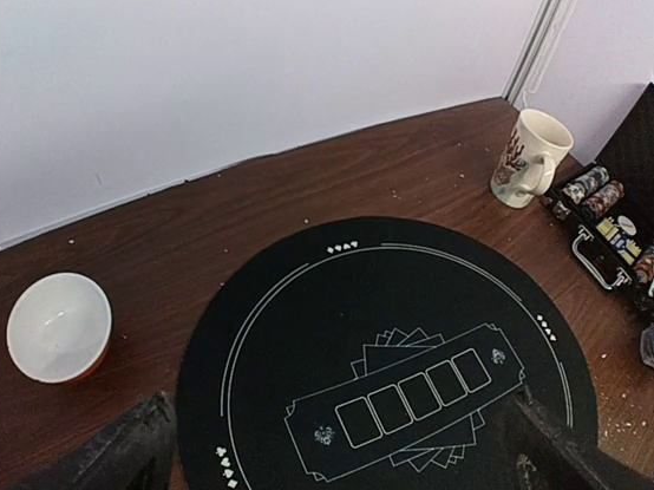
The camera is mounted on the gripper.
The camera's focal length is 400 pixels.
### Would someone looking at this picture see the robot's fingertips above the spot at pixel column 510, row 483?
Yep

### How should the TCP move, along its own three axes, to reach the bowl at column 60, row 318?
Left by 29.0 cm / down by 15.1 cm / forward by 19.8 cm

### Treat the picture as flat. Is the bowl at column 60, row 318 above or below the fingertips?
Above

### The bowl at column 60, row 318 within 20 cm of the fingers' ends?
Nope

